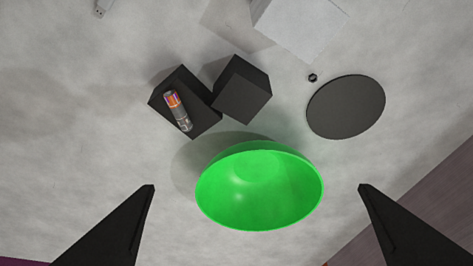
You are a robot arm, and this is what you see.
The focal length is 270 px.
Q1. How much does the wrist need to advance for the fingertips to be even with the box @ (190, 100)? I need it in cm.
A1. 17.8 centimetres.

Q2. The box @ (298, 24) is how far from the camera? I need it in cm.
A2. 21.6 centimetres.

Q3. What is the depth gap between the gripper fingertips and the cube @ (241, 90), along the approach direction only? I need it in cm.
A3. 16.5 centimetres.

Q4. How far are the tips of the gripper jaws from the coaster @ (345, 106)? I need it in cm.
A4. 26.2 centimetres.

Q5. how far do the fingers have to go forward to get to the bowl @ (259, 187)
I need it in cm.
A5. 22.1 centimetres.

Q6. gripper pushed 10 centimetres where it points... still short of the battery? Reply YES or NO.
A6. YES.

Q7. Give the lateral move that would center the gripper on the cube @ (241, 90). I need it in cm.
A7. Left 0.4 centimetres.

